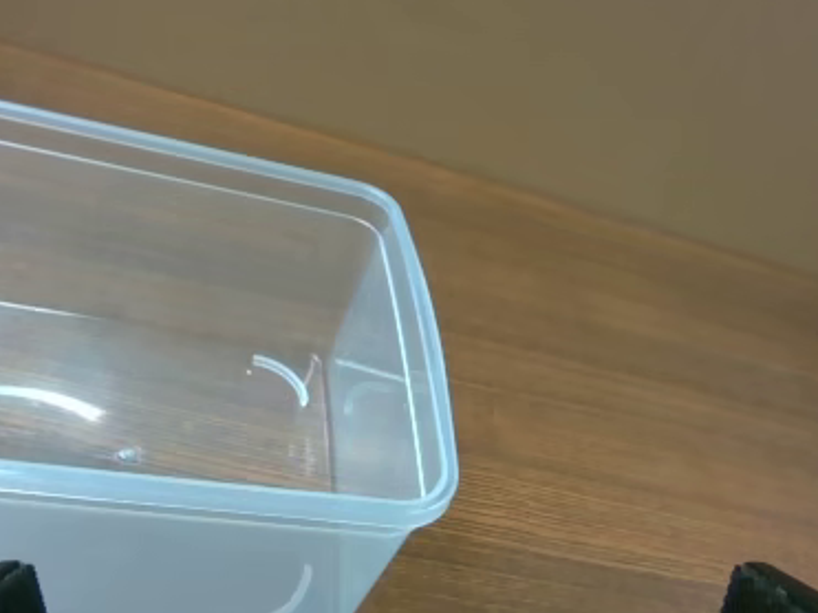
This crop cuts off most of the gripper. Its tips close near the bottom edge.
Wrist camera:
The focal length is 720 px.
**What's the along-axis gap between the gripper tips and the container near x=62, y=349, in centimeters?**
23 cm.

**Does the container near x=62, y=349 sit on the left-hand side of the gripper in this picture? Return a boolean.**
True

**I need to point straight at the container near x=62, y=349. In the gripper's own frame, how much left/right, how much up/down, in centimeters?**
15 cm left, then 8 cm down.

